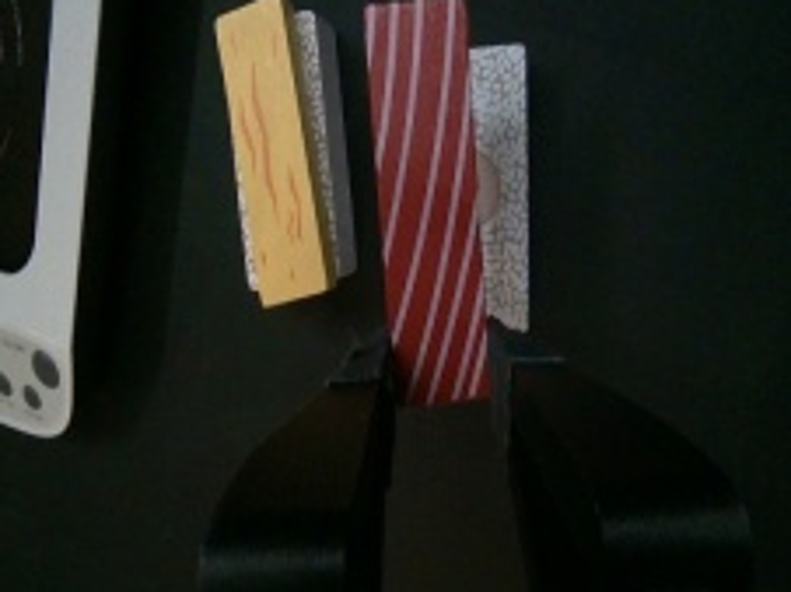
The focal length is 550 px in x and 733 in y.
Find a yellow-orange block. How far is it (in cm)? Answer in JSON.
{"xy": [274, 145], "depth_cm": 18.4}
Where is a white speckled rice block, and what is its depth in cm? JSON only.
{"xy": [498, 180], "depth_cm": 17.7}
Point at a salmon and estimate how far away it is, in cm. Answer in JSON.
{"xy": [425, 89], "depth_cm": 12.9}
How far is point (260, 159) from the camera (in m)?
0.185
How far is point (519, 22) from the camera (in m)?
0.189
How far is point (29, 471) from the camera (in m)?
0.267
